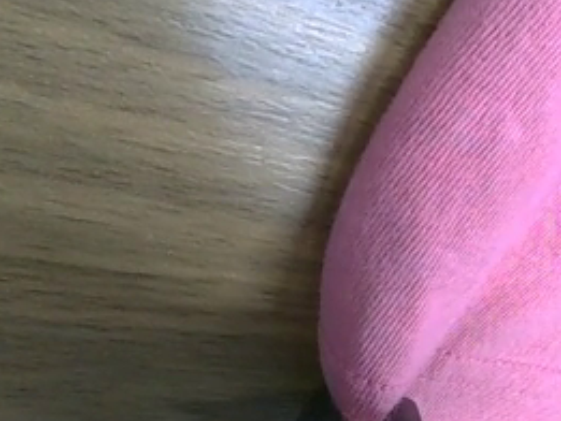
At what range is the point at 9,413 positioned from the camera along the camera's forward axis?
4.96 inches

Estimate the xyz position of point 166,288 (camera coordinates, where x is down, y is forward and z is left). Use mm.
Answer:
(11, 121, 16)

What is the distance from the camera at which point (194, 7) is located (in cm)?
9.9

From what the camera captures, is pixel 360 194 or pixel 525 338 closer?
pixel 360 194

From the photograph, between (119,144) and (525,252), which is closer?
(119,144)

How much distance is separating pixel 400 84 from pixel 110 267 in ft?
0.150

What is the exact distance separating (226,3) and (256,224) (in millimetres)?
32

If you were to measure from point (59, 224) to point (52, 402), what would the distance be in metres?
0.033

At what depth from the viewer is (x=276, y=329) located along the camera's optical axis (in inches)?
5.23

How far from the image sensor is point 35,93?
99mm

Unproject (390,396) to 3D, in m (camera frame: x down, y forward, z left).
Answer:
(0.028, 0.126, -0.017)

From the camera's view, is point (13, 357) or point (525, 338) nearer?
point (13, 357)

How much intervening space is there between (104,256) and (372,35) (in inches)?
1.77

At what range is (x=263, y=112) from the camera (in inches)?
4.30

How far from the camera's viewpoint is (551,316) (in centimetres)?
14.3

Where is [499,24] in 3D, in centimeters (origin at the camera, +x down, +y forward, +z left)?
(-2.3, 10.5, -2.7)

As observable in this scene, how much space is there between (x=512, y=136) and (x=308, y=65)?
29 mm

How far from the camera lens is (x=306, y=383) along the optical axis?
0.143 meters

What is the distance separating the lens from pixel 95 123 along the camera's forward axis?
0.340ft

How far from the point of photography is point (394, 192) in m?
0.114

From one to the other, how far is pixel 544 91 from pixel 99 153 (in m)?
0.057
